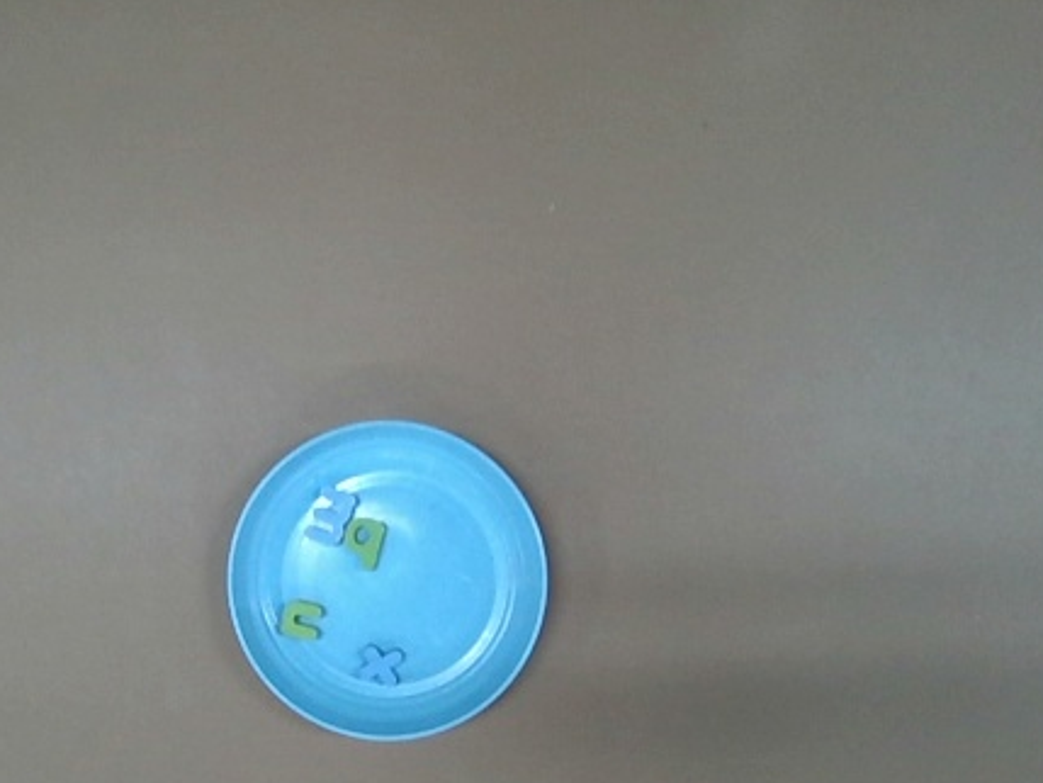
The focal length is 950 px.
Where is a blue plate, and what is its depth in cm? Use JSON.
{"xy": [390, 572], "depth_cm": 61.0}
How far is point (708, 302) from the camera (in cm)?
60.4
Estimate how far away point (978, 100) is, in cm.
59.6
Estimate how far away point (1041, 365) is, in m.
0.594
